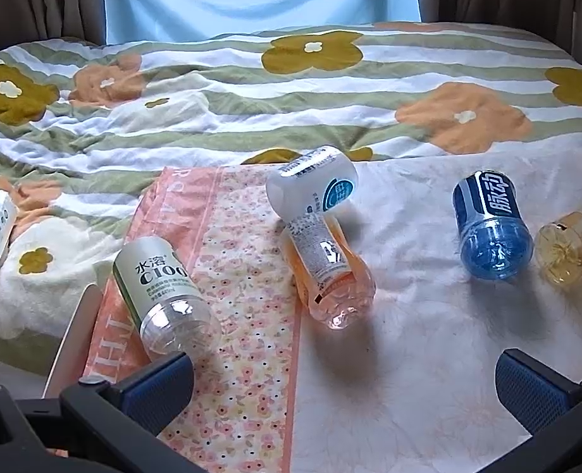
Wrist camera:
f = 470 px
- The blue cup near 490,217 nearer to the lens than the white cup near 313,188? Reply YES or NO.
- YES.
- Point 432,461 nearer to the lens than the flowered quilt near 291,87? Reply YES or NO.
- YES.
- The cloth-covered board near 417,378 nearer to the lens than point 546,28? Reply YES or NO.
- YES.
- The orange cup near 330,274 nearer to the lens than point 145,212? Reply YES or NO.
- YES.
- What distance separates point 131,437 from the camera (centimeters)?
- About 7.6 centimeters.
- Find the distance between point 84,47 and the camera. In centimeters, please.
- About 142.1 centimeters.
